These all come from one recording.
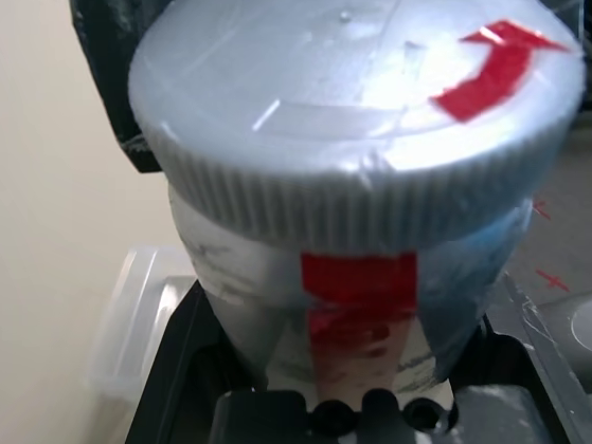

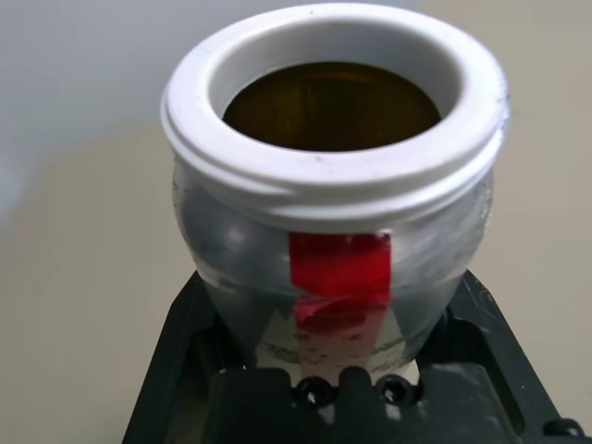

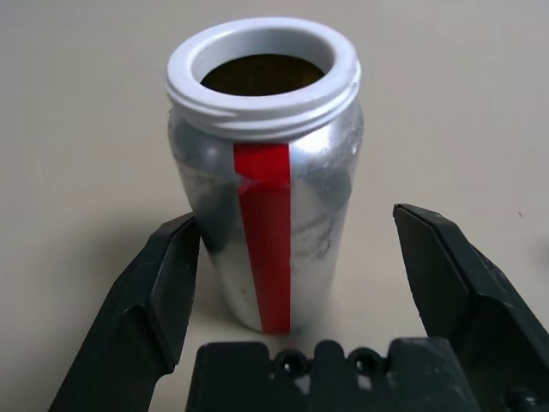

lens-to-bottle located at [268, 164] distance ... 0.079 m
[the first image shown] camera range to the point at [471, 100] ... 0.047 m
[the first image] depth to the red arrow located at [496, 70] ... 0.050 m
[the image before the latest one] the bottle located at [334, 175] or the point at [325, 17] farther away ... The point at [325, 17]
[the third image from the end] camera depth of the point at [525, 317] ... 0.082 m
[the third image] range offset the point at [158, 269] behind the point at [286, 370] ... 0.023 m
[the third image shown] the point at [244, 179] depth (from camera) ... 0.081 m
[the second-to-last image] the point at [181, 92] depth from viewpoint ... 0.062 m
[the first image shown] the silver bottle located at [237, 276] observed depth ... 0.062 m
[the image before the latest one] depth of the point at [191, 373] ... 0.077 m
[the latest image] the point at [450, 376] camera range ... 0.058 m
